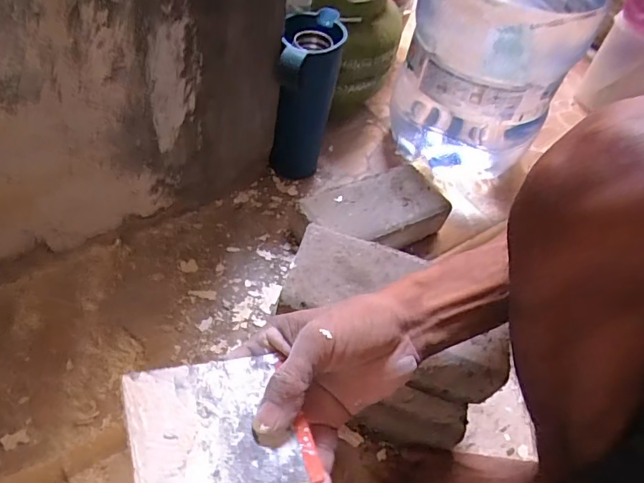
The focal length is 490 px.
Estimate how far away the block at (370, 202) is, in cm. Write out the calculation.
Endpoints: (297, 240), (440, 192)
Real size ≈ 21.9 cm
Size in pixels = √((440 − 297)² + (240 − 192)²) = 151 px
Depth = focal length × real size / size in pixels = 490 × 21.9 / 151 = 71.1 cm
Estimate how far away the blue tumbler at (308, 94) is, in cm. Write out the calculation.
Endpoints: (322, 8), (289, 179)
Real size ≈ 26.5 cm
Size in pixels = √((322 − 289)² + (179 − 8)²) = 174 px
Depth = focal length × real size / size in pixels = 490 × 26.5 / 174 = 74.6 cm
